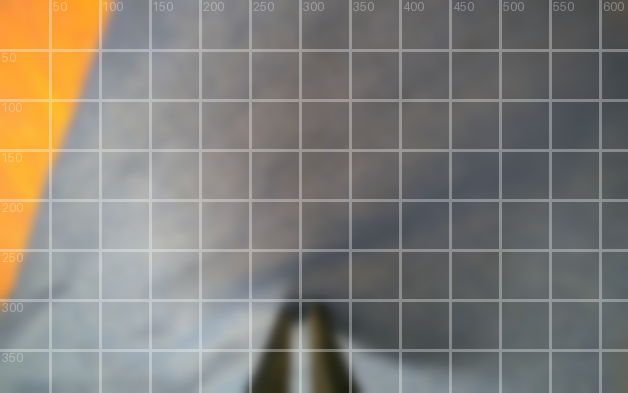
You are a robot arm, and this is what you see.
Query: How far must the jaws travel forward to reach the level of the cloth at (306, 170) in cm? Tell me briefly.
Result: Approximately 0.9 cm.
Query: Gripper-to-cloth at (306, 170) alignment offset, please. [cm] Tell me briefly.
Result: Slide 0.3 cm to the right and 6.0 cm up.
